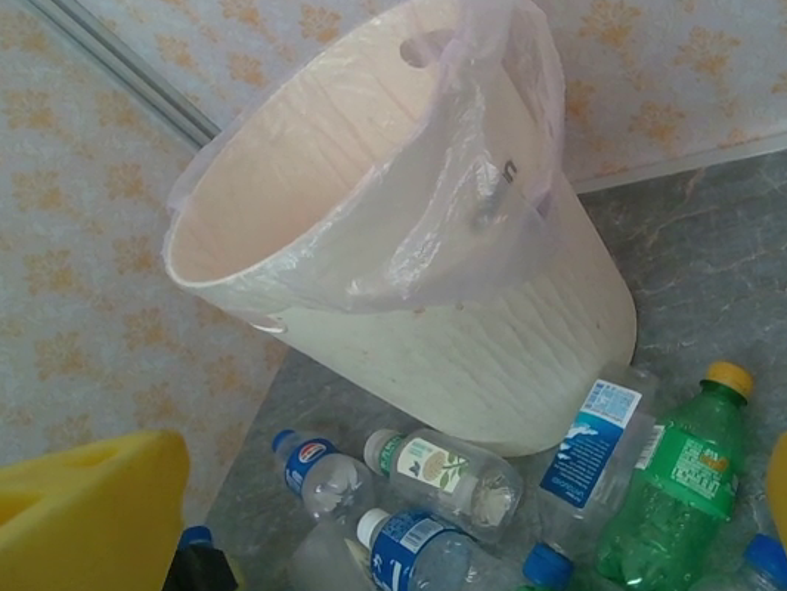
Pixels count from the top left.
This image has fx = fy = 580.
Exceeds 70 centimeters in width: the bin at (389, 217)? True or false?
False.
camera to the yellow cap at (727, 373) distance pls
I'd say 39.0 centimeters.
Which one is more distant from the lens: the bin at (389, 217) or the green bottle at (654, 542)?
Looks like the green bottle.
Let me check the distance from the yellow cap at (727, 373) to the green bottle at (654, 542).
The distance is about 12.0 centimeters.
